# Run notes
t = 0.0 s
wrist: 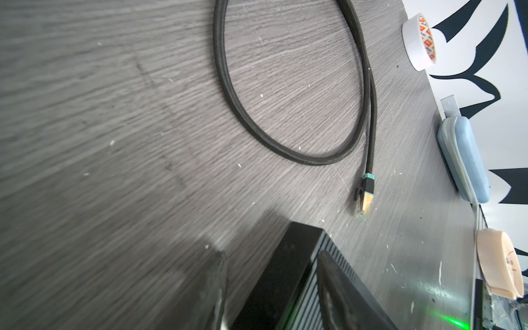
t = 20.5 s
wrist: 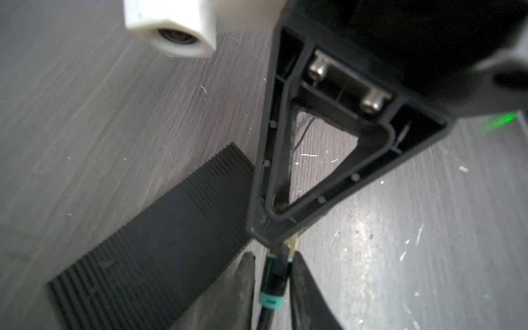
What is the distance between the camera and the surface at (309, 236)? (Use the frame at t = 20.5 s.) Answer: Roughly 15.9cm.
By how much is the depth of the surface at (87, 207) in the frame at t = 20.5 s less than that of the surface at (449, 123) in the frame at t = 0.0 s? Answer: 20.5cm.
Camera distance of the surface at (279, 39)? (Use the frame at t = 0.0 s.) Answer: Roughly 14.9cm.
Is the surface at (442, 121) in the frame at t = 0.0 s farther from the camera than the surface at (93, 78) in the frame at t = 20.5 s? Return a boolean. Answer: True
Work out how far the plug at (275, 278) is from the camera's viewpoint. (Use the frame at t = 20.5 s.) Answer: Roughly 8.2cm.
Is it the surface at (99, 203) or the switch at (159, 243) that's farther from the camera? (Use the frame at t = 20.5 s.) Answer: The surface at (99, 203).
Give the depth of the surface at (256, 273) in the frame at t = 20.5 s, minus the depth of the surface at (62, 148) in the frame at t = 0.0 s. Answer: 7.3cm.
